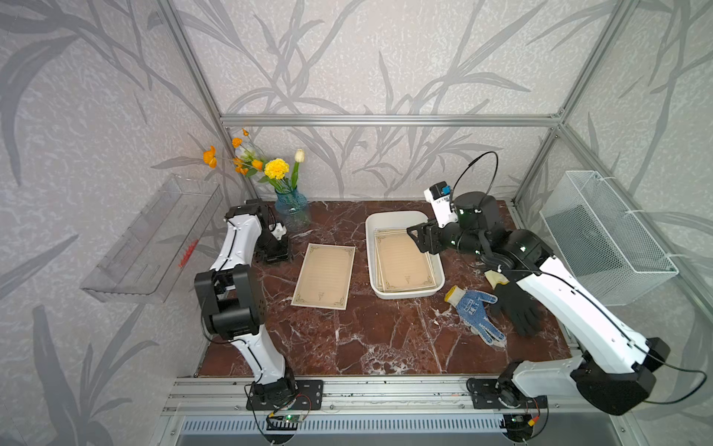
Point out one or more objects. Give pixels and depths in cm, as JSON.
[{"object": "blue dotted work glove", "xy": [470, 305], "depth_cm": 91.6}, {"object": "red pen", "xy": [186, 255], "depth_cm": 66.7}, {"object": "white wire mesh basket", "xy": [627, 267], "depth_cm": 59.7}, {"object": "yellow orange flower bouquet", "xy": [247, 159], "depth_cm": 102.0}, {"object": "blue glass vase", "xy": [293, 209], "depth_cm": 104.5}]
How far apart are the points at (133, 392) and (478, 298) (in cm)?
97.6
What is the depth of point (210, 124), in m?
0.934
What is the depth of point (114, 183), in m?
0.604
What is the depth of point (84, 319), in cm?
54.1
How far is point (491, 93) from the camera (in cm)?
91.7
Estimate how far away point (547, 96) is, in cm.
91.7
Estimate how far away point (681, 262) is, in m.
0.592
